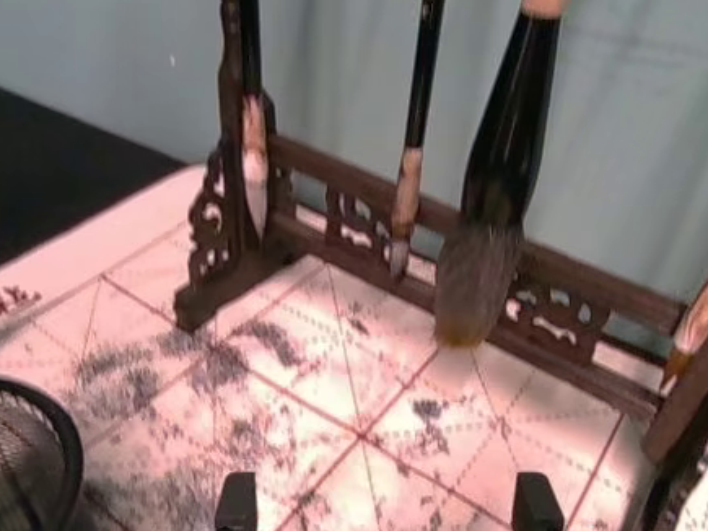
Depth to the spot at [20, 357], please. Reply in plain English.
Roughly 0.338 m from the viewpoint.
Is the spot at [476, 307] at a shallower depth than the spot at [15, 173]?
yes
Hey, which is nearer the camera, the spot at [594, 434] or the spot at [441, 222]? Reply in plain English.
The nearer one is the spot at [441, 222].
The spot at [476, 307] to the spot at [594, 434], how far? Reply in plain English.
About 0.117 m apart.
How far from the camera would you say the spot at [173, 46] is? Reply in plain English.
It's about 0.465 m away.
How far from the camera would you say the spot at [389, 411] is? Reply in plain English.
It's about 0.320 m away.
